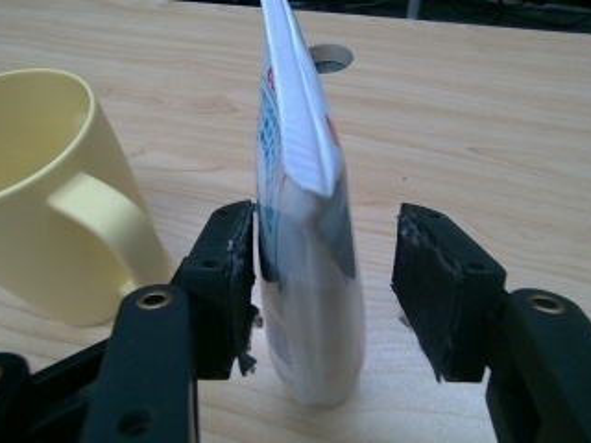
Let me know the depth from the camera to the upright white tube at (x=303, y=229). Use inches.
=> The estimated depth of the upright white tube at (x=303, y=229) from the camera is 2.9in.
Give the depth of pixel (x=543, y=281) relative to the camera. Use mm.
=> Pixel (x=543, y=281) lies at roughly 202mm from the camera.
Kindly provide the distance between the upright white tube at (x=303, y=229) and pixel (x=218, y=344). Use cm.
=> The distance of the upright white tube at (x=303, y=229) from pixel (x=218, y=344) is about 2.8cm.
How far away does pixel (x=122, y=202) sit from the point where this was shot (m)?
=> Pixel (x=122, y=202) is at a depth of 0.139m.
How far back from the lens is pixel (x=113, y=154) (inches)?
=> In this image, the depth of pixel (x=113, y=154) is roughly 6.5in.
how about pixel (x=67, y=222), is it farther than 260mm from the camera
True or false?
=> false
